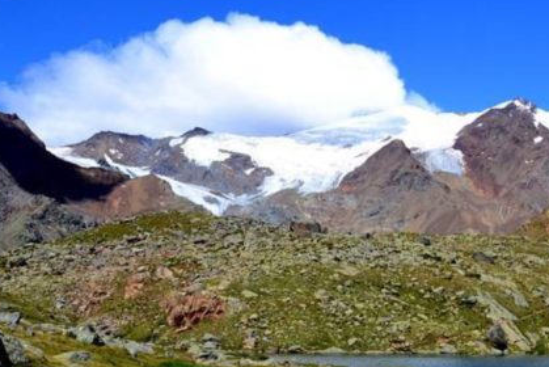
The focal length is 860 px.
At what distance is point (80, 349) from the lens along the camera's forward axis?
2948 inches

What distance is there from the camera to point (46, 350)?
68405 mm

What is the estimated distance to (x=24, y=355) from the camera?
182ft

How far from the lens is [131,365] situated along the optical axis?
261 ft
